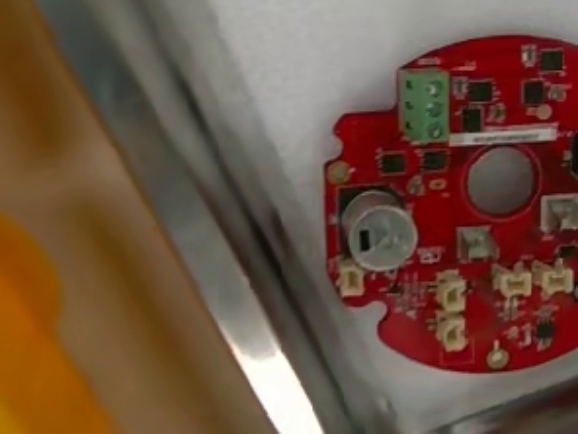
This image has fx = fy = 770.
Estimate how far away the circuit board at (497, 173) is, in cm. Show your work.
Real span ≈ 9.0 cm
Endpoints: (497, 38), (497, 370)
Span in pixels = 370 - 38 = 332 px
Depth = focal length × real span / span in pixels = 770 × 9.0 / 332 = 20.9 cm
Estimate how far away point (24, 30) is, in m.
0.183
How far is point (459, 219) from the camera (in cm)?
19.8
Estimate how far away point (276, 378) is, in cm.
19.2
